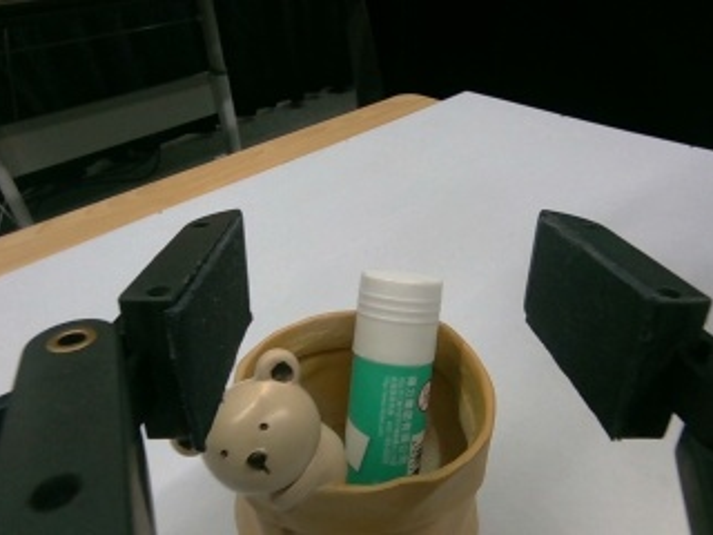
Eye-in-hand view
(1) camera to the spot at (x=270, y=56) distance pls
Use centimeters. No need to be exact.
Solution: That's 227 cm.
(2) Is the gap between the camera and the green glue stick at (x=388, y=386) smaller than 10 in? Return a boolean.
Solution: True
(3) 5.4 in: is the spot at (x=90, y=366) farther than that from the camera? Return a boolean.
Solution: False
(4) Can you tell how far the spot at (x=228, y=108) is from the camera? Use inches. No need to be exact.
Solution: The camera is 68 in from the spot at (x=228, y=108).
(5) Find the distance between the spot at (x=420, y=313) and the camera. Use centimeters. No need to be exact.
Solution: I'd estimate 14 cm.
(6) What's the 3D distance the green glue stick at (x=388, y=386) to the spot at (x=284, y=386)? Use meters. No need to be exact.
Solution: Roughly 0.04 m in a straight line.
